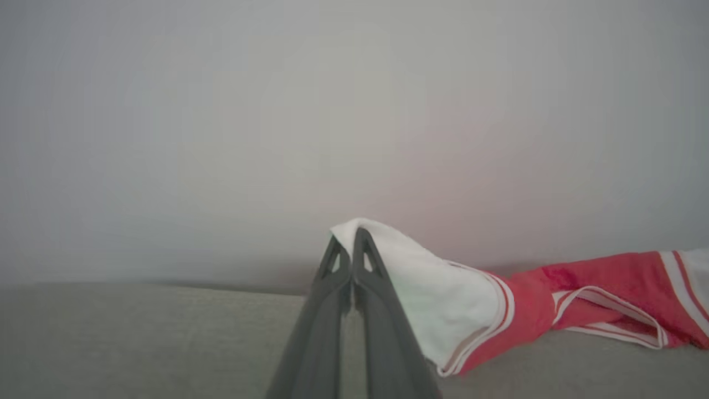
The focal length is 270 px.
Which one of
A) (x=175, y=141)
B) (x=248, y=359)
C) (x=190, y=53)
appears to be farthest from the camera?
(x=175, y=141)

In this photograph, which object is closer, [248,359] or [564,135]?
[248,359]

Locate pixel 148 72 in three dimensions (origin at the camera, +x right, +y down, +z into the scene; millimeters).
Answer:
(-166, -113, 212)

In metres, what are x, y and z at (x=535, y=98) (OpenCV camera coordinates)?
(0.149, -0.093, 0.218)

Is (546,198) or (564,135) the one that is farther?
(546,198)

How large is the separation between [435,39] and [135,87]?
252 millimetres

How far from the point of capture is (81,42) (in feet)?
0.642

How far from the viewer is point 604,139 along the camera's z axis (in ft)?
0.787

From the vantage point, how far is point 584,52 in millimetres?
218

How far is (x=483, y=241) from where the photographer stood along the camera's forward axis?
13.40 inches

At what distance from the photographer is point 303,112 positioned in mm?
232

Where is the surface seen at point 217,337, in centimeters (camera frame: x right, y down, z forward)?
(-8.6, 7.9, 16.9)

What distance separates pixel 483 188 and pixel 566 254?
18.0 centimetres

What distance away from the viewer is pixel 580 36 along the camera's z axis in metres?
0.221

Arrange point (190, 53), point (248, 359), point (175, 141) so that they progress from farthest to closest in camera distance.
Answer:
point (175, 141)
point (190, 53)
point (248, 359)

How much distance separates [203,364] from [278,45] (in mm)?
223

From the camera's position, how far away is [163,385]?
0.466 feet

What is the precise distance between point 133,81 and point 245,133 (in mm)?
96

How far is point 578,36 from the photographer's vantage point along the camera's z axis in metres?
0.221

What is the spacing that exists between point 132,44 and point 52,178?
20.9cm

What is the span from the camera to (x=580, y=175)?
267 mm

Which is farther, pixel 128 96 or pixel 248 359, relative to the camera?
pixel 128 96

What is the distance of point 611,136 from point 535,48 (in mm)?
110
